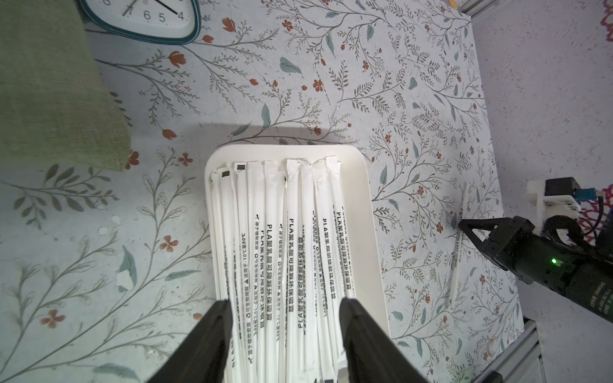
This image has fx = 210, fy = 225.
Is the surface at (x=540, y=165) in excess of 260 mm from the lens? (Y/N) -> Y
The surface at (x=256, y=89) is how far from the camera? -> The depth is 25.0 cm.
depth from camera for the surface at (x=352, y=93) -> It's 32.1 cm away.
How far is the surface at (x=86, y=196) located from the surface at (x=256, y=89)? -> Just about 18.6 cm.
